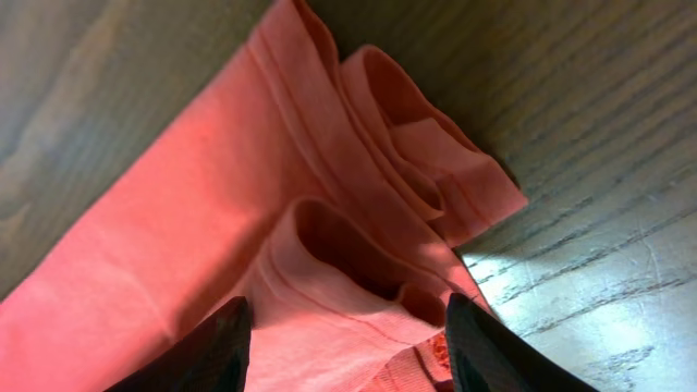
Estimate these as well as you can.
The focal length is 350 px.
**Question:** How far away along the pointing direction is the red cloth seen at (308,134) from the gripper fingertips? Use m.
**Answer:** Approximately 0.022 metres.

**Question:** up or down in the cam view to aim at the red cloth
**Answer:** That's a move up.

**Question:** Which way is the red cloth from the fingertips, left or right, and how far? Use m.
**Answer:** It's 0.010 metres left.

